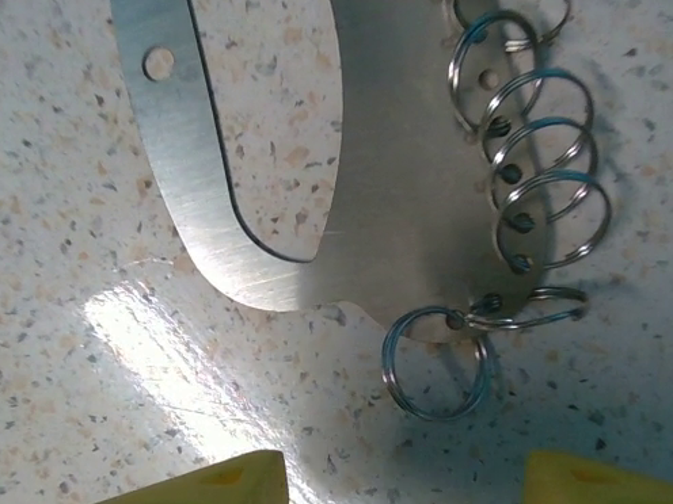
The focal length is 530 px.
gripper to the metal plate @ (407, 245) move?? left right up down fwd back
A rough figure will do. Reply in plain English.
In the tool frame, the metal plate is offset from the fingertips by 1 millimeter right, 28 millimeters up and 38 millimeters forward.
